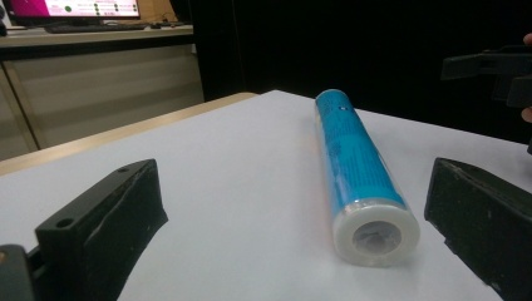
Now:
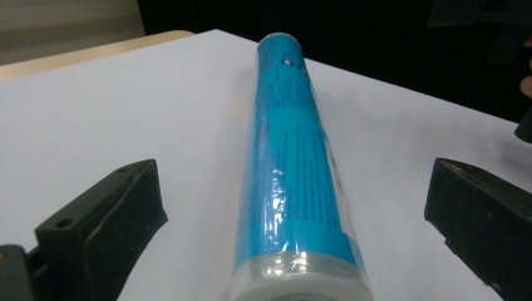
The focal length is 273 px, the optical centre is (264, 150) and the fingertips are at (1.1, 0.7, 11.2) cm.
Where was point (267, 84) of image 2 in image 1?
[332, 123]
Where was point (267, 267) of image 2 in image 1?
[352, 209]
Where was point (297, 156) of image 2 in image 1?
[363, 159]
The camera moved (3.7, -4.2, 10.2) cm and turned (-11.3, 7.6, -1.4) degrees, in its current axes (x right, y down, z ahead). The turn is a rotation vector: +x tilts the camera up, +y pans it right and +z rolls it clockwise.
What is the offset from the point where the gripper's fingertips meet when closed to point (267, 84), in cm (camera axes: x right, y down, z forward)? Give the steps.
In image 1: (332, 123)
Lens distortion: small
Without the rotation = (332, 123) rotated by (11.3, -7.6, 1.4) degrees = (298, 69)
Parallax in x = 298 − 267 = 31 px
Pixels from centre = 298 − 264 = 34 px
Depth = (focal length × move right − pixels from centre × move ahead) ÷ parallax = (273 × 3.7 − 34 × 10.2) ÷ 31 = (1010.1 − 346.8) ÷ 31 = 663.3 ÷ 31 = 21.4 cm
Right of the camera = (x − centre x) × depth ÷ focal length = (267 − 264) × 21.4 ÷ 273 = 0.2 cm
Down from the camera = (y − centre y) × depth ÷ focal length = (84 − 150) × 21.4 ÷ 273 = -5.2 cm
Offset = (right, down, depth) − fingertips = (0.2, -5.2, 21.4) − (1.1, 0.7, 11.2) = (-0.9, -5.9, 10.2) cm
Between the fingers? no
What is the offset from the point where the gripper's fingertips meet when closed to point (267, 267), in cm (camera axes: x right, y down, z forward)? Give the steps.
In image 1: (352, 209)
Lens distortion: small
Without the rotation = (352, 209) rotated by (11.3, -7.6, 1.4) degrees = (311, 155)
Parallax in y = 155 − 267 = -112 px
Pixels from centre = 155 − 150 = 5 px
Depth = (focal length × move down − pixels from centre × move ahead) ÷ parallax = (273 × (-4.2) − 5 × 10.2) ÷ (-112) = (-1146.6 − 51) ÷ (-112) = -1197.6 ÷ (-112) = 10.7 cm
Right of the camera = (x − centre x) × depth ÷ focal length = (267 − 264) × 10.7 ÷ 273 = 0.1 cm
Down from the camera = (y − centre y) × depth ÷ focal length = (267 − 150) × 10.7 ÷ 273 = 4.6 cm
Offset = (right, down, depth) − fingertips = (0.1, 4.6, 10.7) − (1.1, 0.7, 11.2) = (-1.0, 3.9, -0.5) cm
Between the fingers? no
